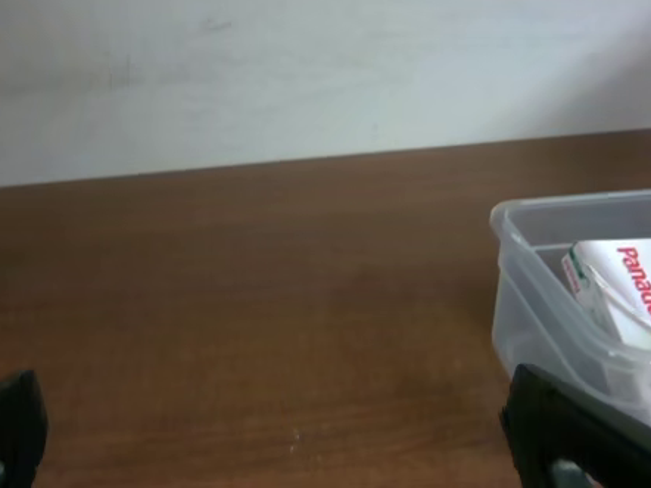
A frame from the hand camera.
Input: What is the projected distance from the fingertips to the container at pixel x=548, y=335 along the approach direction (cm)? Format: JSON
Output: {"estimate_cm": 11.5}
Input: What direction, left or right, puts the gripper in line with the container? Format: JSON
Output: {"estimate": "right"}
